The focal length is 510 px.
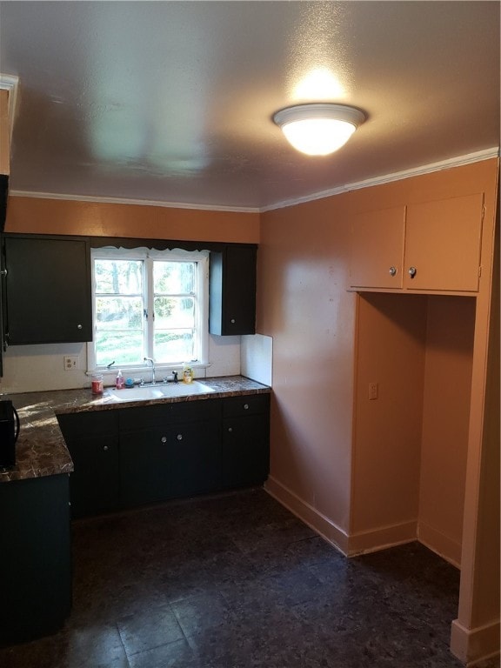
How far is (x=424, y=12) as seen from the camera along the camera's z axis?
1.17 meters

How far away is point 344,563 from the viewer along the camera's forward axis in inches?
132

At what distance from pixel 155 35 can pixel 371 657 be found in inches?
109

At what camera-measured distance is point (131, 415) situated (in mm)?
3832

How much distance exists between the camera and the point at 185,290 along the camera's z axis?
4.59m

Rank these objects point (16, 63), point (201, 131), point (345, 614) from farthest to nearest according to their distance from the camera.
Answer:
1. point (345, 614)
2. point (201, 131)
3. point (16, 63)

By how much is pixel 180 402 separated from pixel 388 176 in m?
2.22

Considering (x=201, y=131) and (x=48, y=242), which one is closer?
(x=201, y=131)

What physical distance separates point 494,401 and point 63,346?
3.10 m

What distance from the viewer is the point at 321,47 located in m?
1.34

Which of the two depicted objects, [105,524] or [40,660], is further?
[105,524]

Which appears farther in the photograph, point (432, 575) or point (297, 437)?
point (297, 437)

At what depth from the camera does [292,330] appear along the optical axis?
3.97 m

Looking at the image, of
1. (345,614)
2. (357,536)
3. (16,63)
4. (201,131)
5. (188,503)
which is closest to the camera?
(16,63)

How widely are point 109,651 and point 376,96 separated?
273 centimetres

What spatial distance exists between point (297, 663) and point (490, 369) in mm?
1682

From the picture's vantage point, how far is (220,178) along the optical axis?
3.09 metres

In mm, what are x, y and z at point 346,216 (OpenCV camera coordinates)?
(623, -763, 3332)

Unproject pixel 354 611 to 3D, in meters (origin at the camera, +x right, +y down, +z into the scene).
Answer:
(0.58, 1.55, 2.88)

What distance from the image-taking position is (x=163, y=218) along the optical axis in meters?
4.12

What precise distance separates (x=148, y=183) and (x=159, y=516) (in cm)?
245

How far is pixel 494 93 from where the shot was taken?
1664 millimetres

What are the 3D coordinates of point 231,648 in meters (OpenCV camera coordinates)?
(-0.09, 1.57, 2.57)
